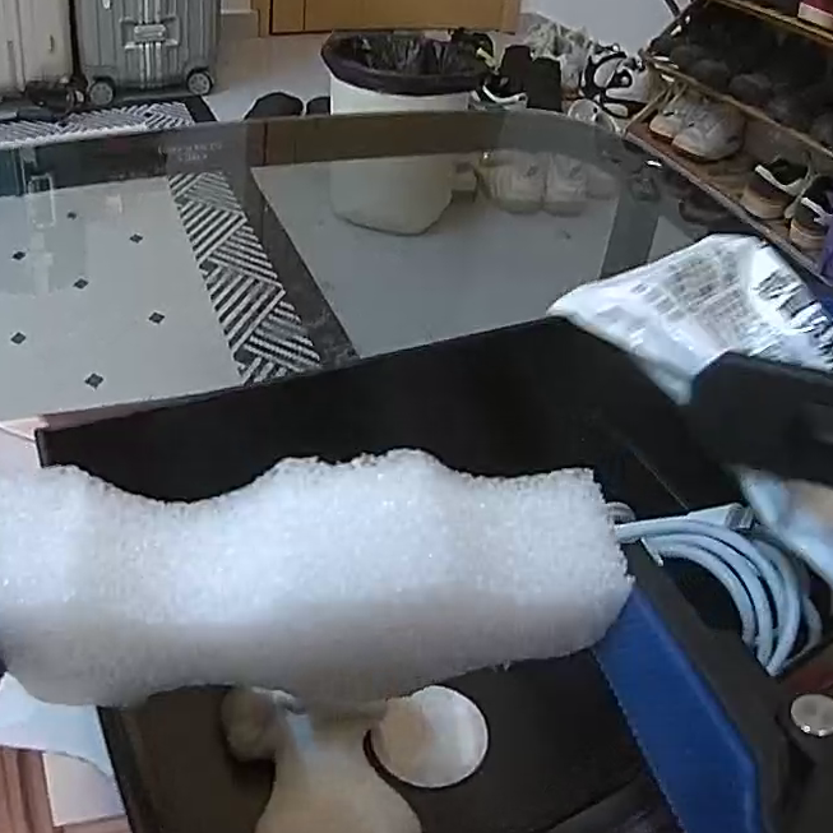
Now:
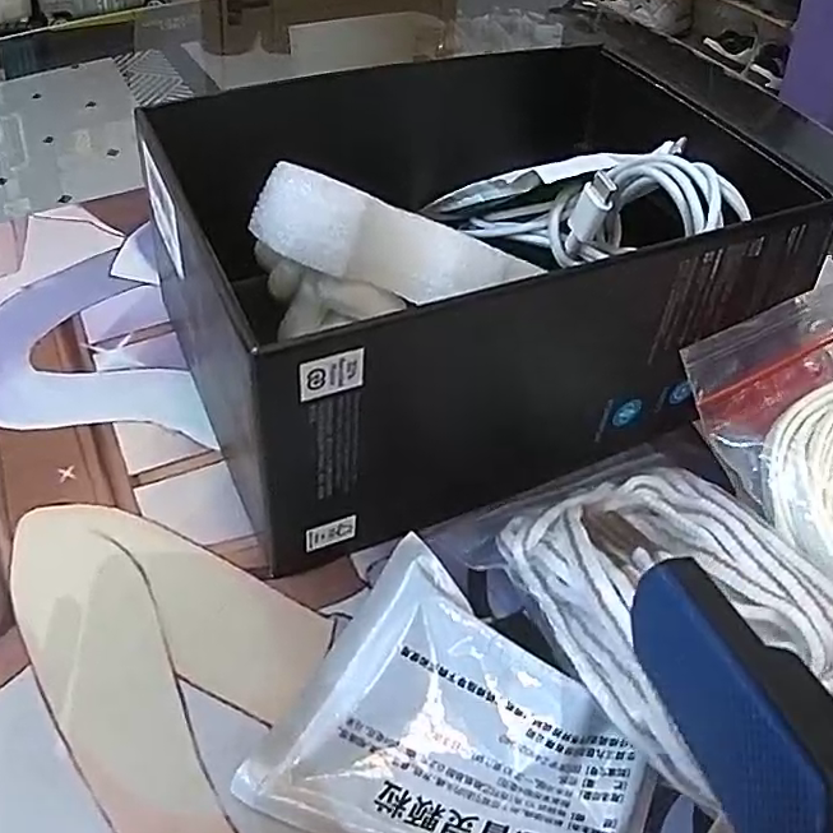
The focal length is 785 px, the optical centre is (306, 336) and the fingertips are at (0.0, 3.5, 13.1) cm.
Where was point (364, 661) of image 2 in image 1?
out of view
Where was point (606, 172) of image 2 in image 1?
[651, 538]
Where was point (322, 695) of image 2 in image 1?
out of view
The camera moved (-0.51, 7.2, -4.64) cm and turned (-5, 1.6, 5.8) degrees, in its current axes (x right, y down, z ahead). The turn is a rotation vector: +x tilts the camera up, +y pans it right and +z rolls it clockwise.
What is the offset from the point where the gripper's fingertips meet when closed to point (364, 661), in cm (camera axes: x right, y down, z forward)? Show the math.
Same point in image 1: out of view, so can't triangulate
Depth: about 15.5 cm
Right of the camera: about 1.2 cm
Down from the camera: about 6.8 cm
From the fingertips = (right, down, depth) - fingertips = (1.2, 6.8, 15.5) - (0.0, 3.5, 13.1) = (1.2, 3.3, 2.4) cm
If I closed now, would that point be between the fingertips? no
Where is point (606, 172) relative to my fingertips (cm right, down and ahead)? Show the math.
Same point in image 1: (651, 538)
Lens distortion: too large to triangulate
Depth: about 20.4 cm
Right of the camera: about 8.3 cm
Down from the camera: about -4.6 cm
From the fingertips = (right, down, depth) - fingertips = (8.3, -4.6, 20.4) - (0.0, 3.5, 13.1) = (8.3, -8.1, 7.3) cm
If I closed now, would that point be between the fingertips? no
